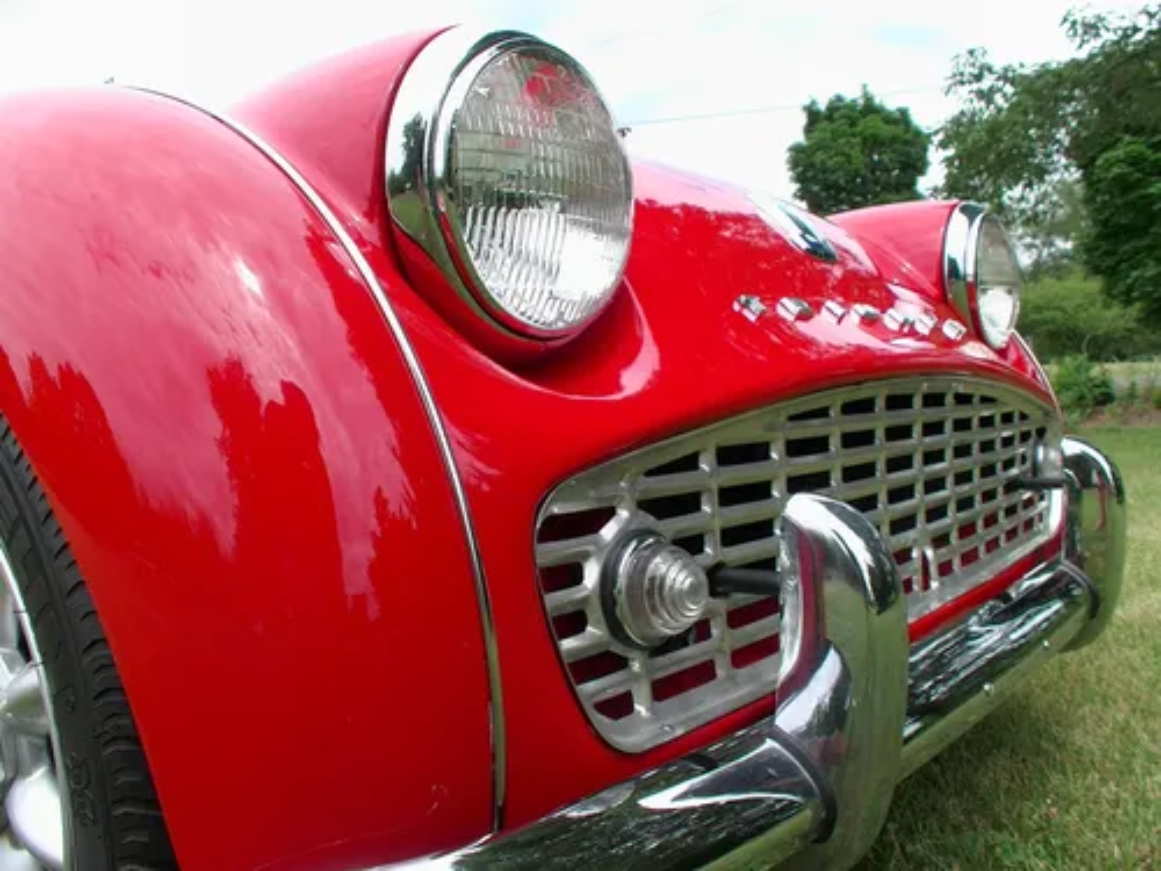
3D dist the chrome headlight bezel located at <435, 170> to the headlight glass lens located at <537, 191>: 8 centimeters
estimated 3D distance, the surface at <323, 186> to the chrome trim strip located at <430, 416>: 18 centimeters
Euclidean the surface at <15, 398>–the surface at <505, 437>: 30 centimeters
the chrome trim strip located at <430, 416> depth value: 104 centimeters
